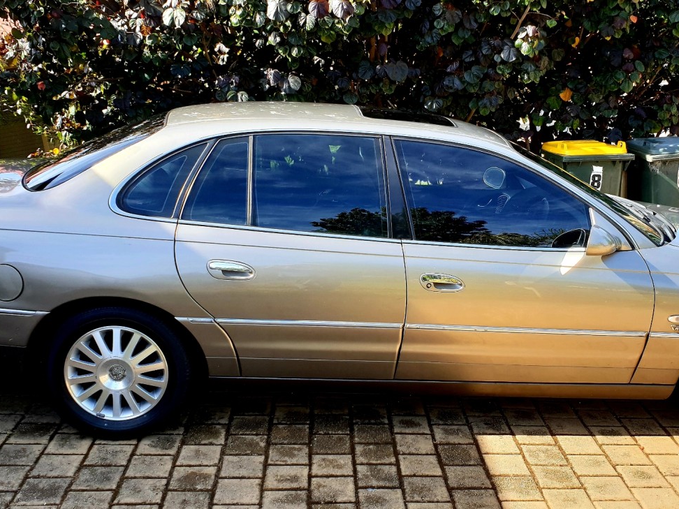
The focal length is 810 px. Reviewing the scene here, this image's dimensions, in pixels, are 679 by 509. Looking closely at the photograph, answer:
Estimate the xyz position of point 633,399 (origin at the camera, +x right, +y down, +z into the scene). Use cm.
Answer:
(152, 75, 415)

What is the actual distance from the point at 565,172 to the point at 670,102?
3526mm

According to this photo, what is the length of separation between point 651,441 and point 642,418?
0.28 metres

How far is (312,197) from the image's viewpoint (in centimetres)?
388

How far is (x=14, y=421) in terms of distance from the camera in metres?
4.15

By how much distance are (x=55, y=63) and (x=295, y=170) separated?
11.5 ft

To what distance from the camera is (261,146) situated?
3932 mm

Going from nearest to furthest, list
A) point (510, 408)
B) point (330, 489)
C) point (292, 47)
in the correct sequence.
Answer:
point (330, 489)
point (510, 408)
point (292, 47)

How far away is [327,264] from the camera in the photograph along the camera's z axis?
3775 mm

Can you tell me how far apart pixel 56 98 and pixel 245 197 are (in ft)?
11.6

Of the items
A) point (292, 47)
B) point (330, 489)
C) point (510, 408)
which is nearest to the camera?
point (330, 489)

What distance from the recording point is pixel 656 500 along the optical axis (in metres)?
3.57

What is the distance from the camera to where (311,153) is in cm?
394

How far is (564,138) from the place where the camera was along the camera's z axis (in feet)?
24.6

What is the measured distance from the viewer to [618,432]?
4220 mm

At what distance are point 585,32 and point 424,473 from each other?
14.2 ft

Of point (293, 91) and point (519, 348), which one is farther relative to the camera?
point (293, 91)

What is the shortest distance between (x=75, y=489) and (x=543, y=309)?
224cm

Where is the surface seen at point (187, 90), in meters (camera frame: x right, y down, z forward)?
(-1.24, -1.34, 6.73)

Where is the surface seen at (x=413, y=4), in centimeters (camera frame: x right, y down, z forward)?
(51, -172, 559)

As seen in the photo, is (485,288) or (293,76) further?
(293,76)

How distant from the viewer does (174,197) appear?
3852mm

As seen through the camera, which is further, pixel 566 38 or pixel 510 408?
pixel 566 38
